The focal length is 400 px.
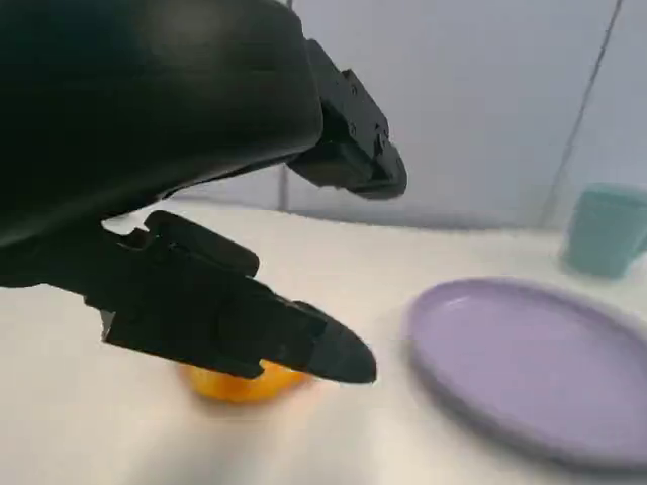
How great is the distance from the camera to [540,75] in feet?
1.653

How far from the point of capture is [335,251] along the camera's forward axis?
19.74 inches

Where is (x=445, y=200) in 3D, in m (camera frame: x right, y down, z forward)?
(0.171, -0.064, 0.585)

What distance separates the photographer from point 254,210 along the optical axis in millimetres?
590

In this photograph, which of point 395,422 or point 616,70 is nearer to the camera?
point 395,422

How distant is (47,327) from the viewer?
0.298 metres

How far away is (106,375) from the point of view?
0.870 feet

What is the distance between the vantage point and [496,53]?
49.5 centimetres

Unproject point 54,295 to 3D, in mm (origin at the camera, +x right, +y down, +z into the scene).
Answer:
(-232, 44, 333)

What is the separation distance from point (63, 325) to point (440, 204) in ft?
1.579

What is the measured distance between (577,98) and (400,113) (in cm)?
23.0

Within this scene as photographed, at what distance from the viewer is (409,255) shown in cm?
52.1

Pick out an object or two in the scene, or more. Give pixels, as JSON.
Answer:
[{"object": "bread", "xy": [241, 382]}]

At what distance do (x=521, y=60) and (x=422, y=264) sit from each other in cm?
28.7

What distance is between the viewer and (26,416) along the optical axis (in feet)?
0.747

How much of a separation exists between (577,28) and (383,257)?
366 millimetres

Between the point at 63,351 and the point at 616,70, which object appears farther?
the point at 616,70
